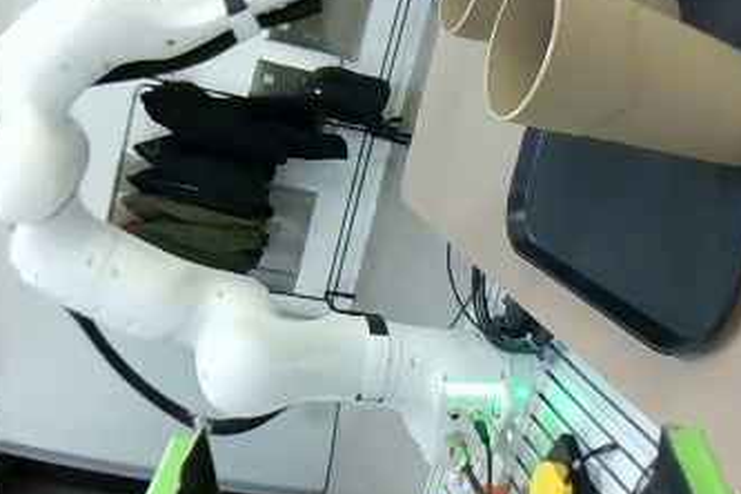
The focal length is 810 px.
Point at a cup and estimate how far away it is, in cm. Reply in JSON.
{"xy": [593, 63], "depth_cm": 38.3}
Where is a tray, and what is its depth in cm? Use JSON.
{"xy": [646, 232], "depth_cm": 55.1}
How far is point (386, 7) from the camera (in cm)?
424.8
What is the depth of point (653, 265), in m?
0.536
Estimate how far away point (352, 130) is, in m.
4.219
